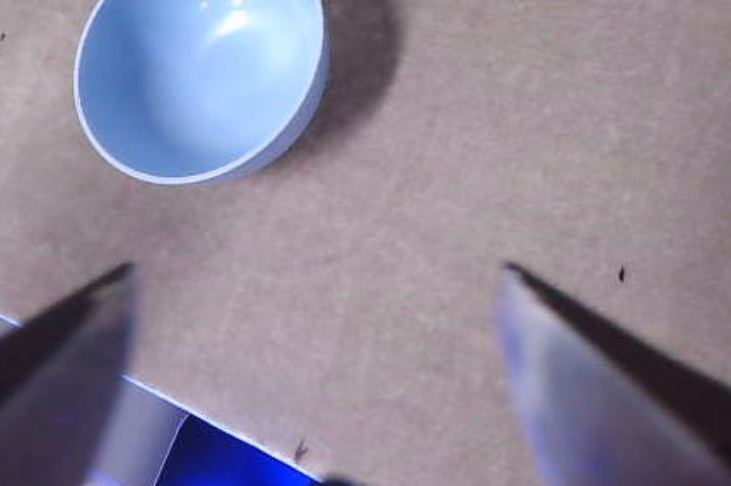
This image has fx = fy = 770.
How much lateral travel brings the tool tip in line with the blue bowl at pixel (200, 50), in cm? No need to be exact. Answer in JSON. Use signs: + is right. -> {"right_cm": -7}
